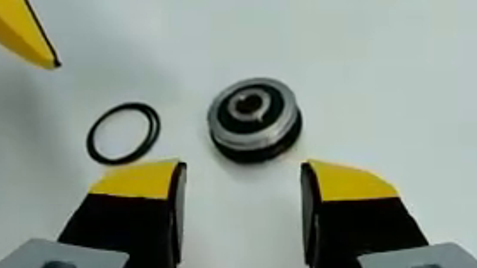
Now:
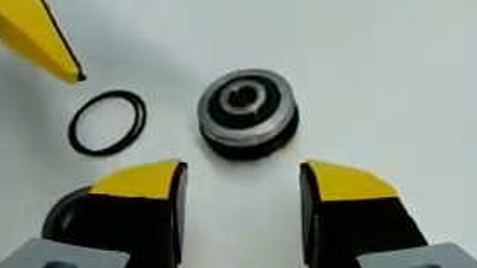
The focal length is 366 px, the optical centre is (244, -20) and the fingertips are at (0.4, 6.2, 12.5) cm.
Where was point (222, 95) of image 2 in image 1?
[229, 103]
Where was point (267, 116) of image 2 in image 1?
[271, 121]
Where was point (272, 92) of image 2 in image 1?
[276, 99]
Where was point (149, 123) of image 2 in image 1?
[162, 132]
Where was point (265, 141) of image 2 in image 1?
[270, 144]
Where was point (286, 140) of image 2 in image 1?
[290, 144]
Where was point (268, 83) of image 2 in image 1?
[273, 91]
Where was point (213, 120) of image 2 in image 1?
[222, 126]
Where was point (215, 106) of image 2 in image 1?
[223, 113]
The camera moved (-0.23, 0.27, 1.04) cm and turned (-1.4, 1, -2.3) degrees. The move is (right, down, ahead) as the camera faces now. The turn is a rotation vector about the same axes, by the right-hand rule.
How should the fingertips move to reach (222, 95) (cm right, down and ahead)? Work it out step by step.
Same point in image 1: (229, 103)
Lens distortion: small
Without the rotation = (229, 103) rotated by (1.4, -1, 2.3) degrees = (218, 92)
Shift in x = 218 - 222 = -4 px, too small to triangulate
Depth ≈ 15.2 cm
Right of the camera ≈ -1.0 cm
Down from the camera ≈ 5.0 cm
Offset = (right, down, depth) - fingertips = (-1.0, 5.0, 15.2) - (0.4, 6.2, 12.5) = (-1.4, -1.2, 2.7) cm
Between the fingers? no
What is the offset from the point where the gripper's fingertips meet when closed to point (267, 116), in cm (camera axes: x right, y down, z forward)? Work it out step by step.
Same point in image 1: (271, 121)
Lens distortion: small
Without the rotation = (271, 121) rotated by (1.4, -1, 2.3) degrees = (259, 112)
Shift in x = 259 - 267 = -8 px, too small to triangulate
Depth ≈ 13.8 cm
Right of the camera ≈ 0.9 cm
Down from the camera ≈ 5.4 cm
Offset = (right, down, depth) - fingertips = (0.9, 5.4, 13.8) - (0.4, 6.2, 12.5) = (0.5, -0.8, 1.3) cm
Between the fingers? maybe
